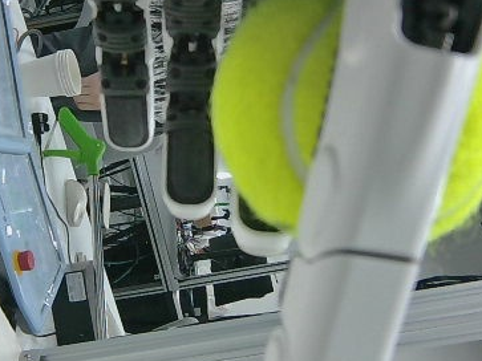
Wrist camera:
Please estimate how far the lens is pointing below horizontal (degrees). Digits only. 0
